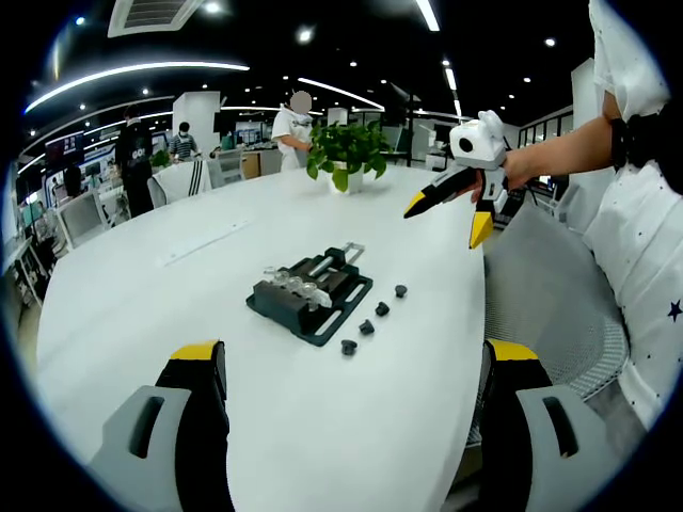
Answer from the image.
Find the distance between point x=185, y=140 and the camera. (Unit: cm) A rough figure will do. Point x=185, y=140 sits about 260 cm away.
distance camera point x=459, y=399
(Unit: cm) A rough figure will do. About 18 cm.
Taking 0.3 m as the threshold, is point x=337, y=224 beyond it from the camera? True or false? True.
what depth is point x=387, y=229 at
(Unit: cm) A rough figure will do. Approximately 57 cm.
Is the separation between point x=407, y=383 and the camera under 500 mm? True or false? True.
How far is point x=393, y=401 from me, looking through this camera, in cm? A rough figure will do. 19 cm from the camera.
